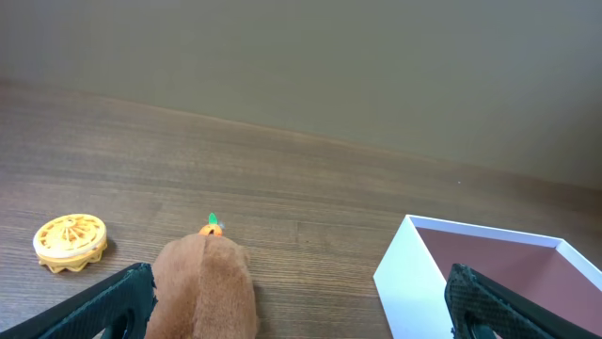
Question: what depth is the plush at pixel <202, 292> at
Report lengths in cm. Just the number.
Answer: 18.7

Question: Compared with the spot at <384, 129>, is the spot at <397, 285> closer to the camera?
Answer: yes

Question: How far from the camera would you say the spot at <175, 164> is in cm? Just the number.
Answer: 42.5

